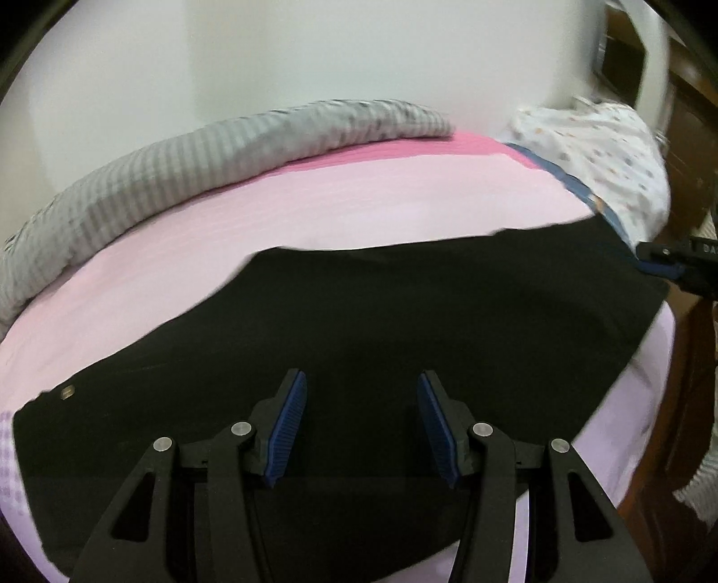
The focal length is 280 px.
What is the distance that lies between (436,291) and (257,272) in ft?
0.416

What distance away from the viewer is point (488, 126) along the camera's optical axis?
0.611m

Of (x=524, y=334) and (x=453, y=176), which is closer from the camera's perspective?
(x=524, y=334)

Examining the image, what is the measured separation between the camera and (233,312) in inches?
6.61

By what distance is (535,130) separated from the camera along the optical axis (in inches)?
22.42

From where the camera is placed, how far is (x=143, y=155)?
24.7 cm

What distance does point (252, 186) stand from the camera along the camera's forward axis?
1.050 ft

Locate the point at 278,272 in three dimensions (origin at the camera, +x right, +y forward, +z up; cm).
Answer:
(-5.5, 18.2, 2.2)

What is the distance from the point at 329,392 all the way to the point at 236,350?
0.060 meters

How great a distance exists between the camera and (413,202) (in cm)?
29.8

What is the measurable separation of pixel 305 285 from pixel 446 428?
0.421 feet

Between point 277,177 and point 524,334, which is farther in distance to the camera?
point 277,177

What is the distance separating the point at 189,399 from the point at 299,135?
1.175 feet

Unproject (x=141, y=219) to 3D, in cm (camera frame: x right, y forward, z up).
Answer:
(-28.9, 27.0, 11.3)

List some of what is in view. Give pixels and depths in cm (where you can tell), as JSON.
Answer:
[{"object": "blue band", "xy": [579, 184]}, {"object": "small metal button", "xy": [67, 393]}, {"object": "black pants", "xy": [382, 323], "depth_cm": 17.3}, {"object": "white spotted pillow", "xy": [601, 157]}, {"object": "pink bed sheet", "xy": [313, 210], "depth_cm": 28.4}, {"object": "grey striped blanket", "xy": [193, 165], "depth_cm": 27.2}]

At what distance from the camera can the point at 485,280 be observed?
0.653ft

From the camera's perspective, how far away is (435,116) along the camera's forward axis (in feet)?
1.376
